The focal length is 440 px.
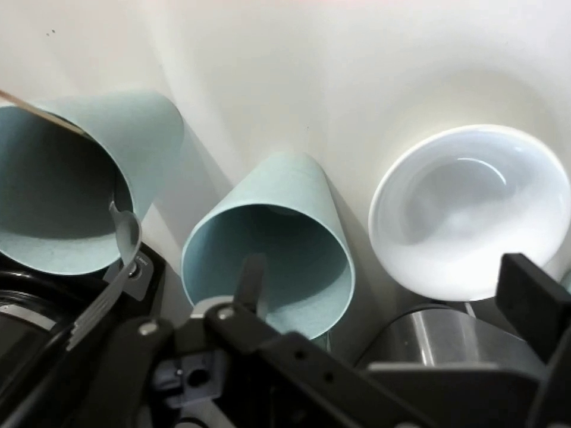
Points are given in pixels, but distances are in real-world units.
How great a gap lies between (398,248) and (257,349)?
0.835 feet

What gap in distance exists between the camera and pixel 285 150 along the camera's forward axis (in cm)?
32.3

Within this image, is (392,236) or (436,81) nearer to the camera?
(436,81)

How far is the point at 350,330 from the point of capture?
1.299 feet

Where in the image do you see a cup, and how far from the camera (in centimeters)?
(150, 137), 24.6 centimeters

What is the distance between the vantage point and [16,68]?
318 millimetres

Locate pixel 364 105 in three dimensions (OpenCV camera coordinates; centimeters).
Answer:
(5.5, -7.5, 30.2)

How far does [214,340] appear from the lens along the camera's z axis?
4.33 inches

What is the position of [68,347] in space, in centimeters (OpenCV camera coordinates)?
(-8.1, 5.0, 16.6)

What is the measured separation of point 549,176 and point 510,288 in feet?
0.553

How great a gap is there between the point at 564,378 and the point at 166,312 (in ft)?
1.236

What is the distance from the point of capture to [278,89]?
30.4 cm

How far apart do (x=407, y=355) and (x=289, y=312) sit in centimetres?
10.3

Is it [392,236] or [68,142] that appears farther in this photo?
[392,236]

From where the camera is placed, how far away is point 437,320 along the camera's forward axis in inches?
11.92

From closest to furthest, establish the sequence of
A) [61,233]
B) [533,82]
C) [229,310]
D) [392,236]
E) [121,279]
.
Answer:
[229,310] → [121,279] → [61,233] → [533,82] → [392,236]

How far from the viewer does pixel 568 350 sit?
0.295 feet

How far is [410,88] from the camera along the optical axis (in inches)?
11.52
